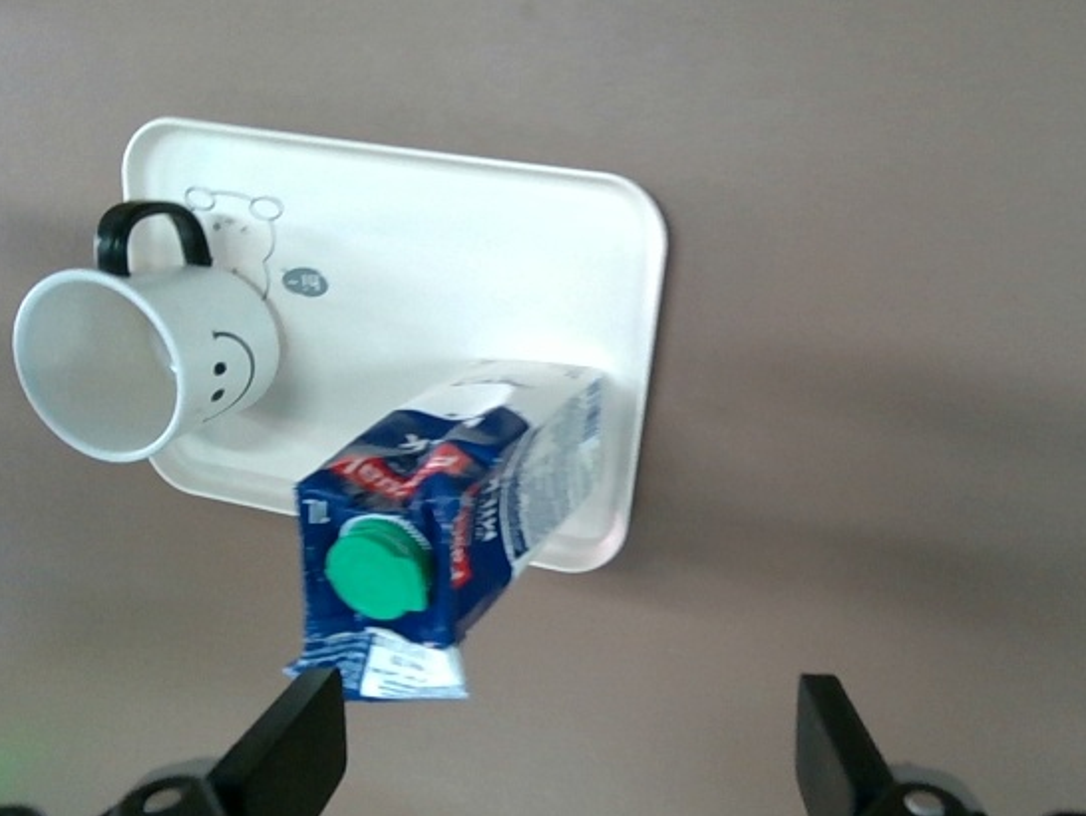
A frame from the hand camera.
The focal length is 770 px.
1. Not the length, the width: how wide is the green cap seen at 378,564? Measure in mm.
35
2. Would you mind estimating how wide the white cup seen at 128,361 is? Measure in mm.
118
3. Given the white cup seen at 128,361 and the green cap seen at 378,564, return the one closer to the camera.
green cap
